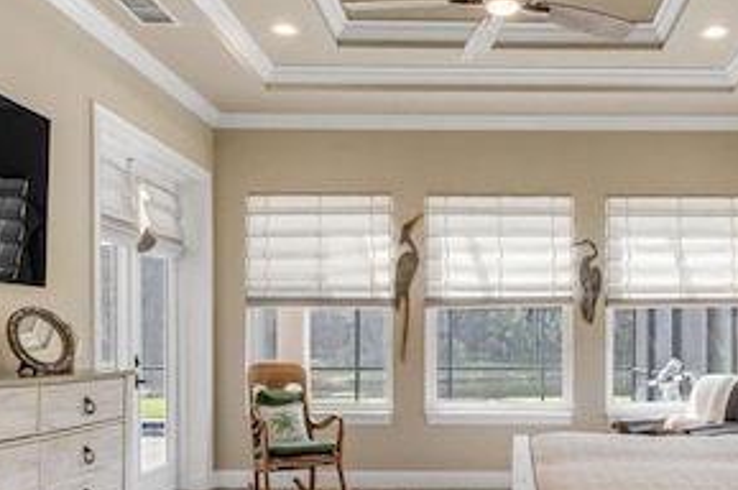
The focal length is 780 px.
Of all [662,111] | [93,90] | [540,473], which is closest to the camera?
[540,473]

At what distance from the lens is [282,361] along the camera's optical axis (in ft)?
19.7

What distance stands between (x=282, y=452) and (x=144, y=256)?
5.24ft

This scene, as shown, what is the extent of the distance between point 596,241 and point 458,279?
1.04 meters

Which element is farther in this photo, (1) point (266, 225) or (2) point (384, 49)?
(1) point (266, 225)

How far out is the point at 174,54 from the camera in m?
4.93

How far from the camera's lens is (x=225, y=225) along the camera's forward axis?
6043 mm

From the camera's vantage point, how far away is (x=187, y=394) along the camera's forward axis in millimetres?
5823

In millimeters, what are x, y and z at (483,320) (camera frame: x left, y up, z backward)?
(-869, -565, -5766)

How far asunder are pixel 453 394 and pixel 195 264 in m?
2.08

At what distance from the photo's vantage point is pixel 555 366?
5652 mm

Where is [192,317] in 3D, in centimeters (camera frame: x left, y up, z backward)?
(122, -55, -590)

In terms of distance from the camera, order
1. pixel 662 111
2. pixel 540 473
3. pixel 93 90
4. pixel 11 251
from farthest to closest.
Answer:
pixel 662 111 → pixel 93 90 → pixel 11 251 → pixel 540 473

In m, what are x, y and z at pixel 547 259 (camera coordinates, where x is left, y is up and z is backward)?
(-1.32, -0.10, -5.62)

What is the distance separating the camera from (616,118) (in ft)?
18.3

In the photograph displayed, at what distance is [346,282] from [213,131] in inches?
56.4

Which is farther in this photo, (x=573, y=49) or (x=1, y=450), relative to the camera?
(x=573, y=49)

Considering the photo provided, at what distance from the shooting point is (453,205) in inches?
227

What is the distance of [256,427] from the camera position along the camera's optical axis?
16.6 feet

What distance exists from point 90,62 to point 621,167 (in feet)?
11.2

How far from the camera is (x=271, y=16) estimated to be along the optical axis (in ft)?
14.6

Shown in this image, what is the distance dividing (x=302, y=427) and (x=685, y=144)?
337 centimetres

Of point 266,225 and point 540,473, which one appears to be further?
point 266,225
